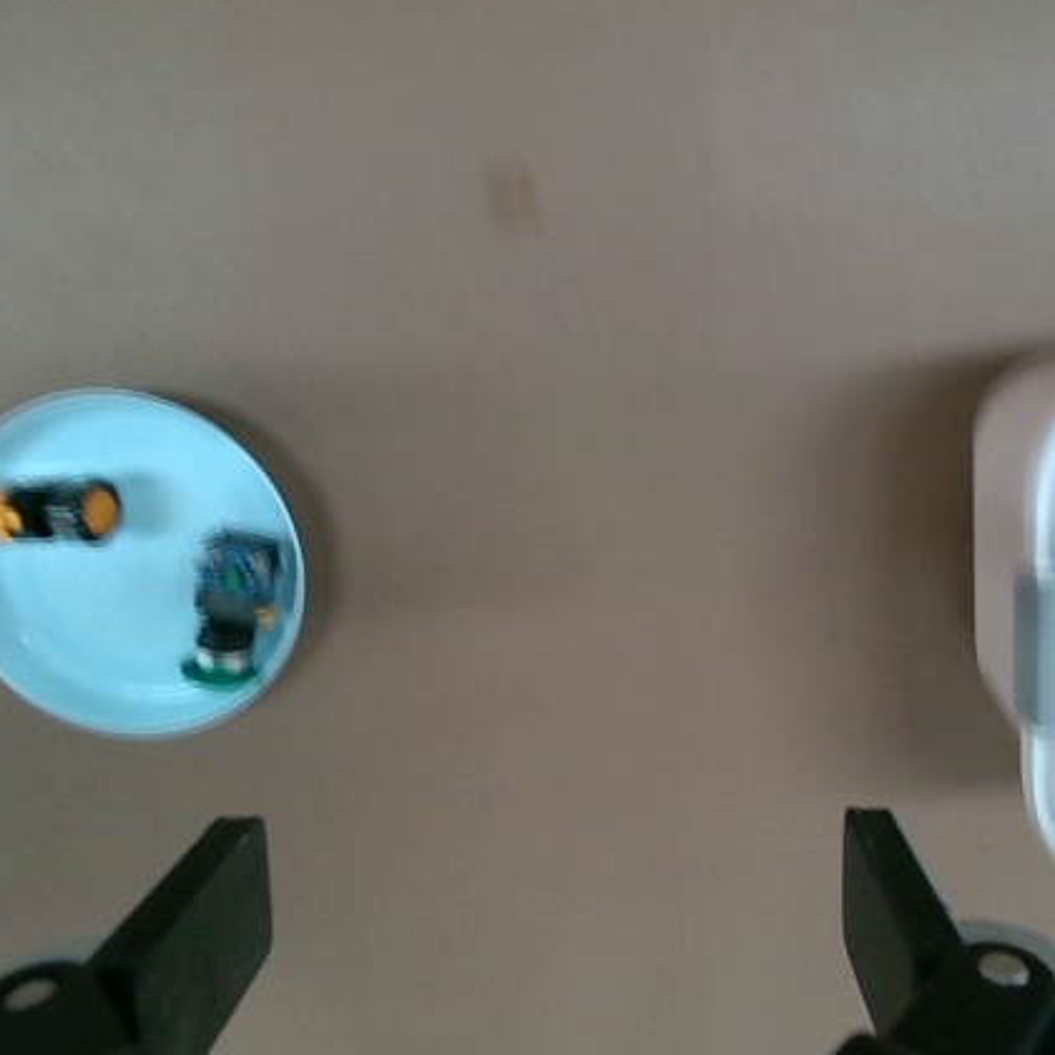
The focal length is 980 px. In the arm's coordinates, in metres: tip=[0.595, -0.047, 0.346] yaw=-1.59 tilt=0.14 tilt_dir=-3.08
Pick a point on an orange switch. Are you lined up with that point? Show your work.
Orange switch: at (41, 513)
Going straight down, the gripper lands at: (595, 431)
Gap right in the picture ≈ -0.276 m
Gap up in the picture ≈ -0.027 m
Picture right, in the arm's axes = (cos(yaw), sin(yaw)) = (cos(-1.59), sin(-1.59)) = (-0.019, -1.000)
Picture up, in the arm's axes = (-sin(yaw), cos(yaw)) = (1.000, -0.019)
Move = gap right · picture right + gap up · picture up = -0.276 · (-0.019, -1.000) + (-0.027) · (1.000, -0.019) = (-0.022, 0.277) m
Target = tip + move = (0.595, -0.047) + (-0.022, 0.277) = (0.573, 0.230) m
Distance to move = √((-0.022)² + 0.277²) = 0.278 m
Lined up (within 0.02 m)? 0.278 ≥ 0.02, so no
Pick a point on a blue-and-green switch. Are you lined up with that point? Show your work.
Blue-and-green switch: at (234, 606)
Going straight down, the gripper lands at: (595, 431)
Gap right in the picture ≈ -0.187 m
Gap up in the picture ≈ -0.080 m
Picture right, in the arm's axes = (cos(yaw), sin(yaw)) = (cos(-1.59), sin(-1.59)) = (-0.019, -1.000)
Picture up, in the arm's axes = (-sin(yaw), cos(yaw)) = (1.000, -0.019)
Move = gap right · picture right + gap up · picture up = -0.187 · (-0.019, -1.000) + (-0.080) · (1.000, -0.019) = (-0.076, 0.189) m
Target = tip + move = (0.595, -0.047) + (-0.076, 0.189) = (0.519, 0.142) m
Distance to move = √((-0.076)² + 0.189²) = 0.204 m
Lined up (within 0.02 m)? 0.204 ≥ 0.02, so no
